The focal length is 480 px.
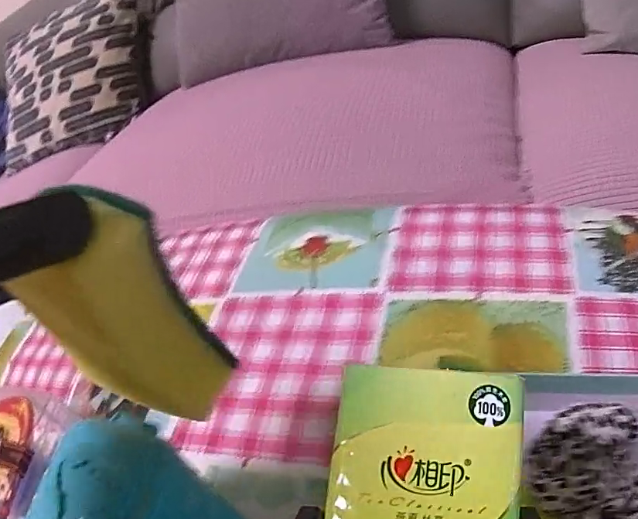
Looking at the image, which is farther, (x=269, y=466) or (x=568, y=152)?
(x=568, y=152)

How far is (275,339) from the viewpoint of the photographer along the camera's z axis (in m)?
0.313

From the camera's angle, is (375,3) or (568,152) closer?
(568,152)

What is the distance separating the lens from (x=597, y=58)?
59.0cm

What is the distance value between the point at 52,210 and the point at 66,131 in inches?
39.73

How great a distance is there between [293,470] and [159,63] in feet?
3.293

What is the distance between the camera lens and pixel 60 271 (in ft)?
0.390

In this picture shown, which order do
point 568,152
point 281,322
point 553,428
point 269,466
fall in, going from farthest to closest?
point 568,152 > point 281,322 > point 269,466 > point 553,428

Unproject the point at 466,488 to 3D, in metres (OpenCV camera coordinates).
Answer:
(0.033, 0.051, 0.094)

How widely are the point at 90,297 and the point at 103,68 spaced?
1.006 m

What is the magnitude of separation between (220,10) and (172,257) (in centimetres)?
57.5

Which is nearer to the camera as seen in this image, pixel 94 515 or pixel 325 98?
pixel 94 515

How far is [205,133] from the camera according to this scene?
26.33 inches

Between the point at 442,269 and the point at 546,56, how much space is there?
571mm

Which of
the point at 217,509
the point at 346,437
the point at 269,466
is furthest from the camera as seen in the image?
the point at 269,466

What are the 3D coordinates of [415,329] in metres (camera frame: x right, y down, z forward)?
(0.059, 0.043, 0.284)

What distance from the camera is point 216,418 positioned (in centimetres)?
28.0

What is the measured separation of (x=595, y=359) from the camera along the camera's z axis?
230 millimetres

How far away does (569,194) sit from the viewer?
39.2 centimetres

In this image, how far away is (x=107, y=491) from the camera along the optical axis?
160 millimetres

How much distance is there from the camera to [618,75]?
532 mm

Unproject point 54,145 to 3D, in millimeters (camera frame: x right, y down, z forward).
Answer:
(-607, -299, 958)

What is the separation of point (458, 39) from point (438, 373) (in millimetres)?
835
